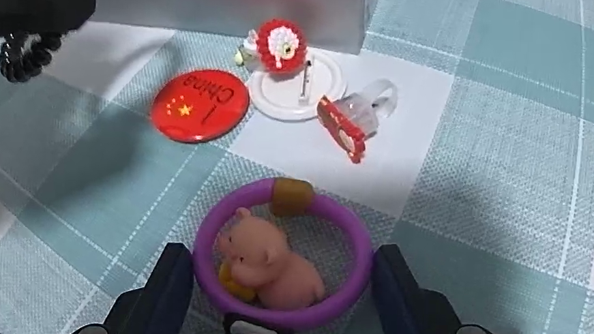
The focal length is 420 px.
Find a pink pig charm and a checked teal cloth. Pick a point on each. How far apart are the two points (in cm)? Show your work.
Pink pig charm: pixel (286, 281), depth ≈ 11.8 cm
Checked teal cloth: pixel (539, 174), depth ≈ 13.8 cm
Gap across the image ≈ 10.0 cm
Depth gap = 13.8 − 11.8 = 2.0 cm
Total distance = √(gap across the image² + depth gap²) = √(10.0² + 2.0²) = 10.2 cm
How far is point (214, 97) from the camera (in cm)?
17.5
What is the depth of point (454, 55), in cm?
17.9
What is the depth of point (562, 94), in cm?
15.7
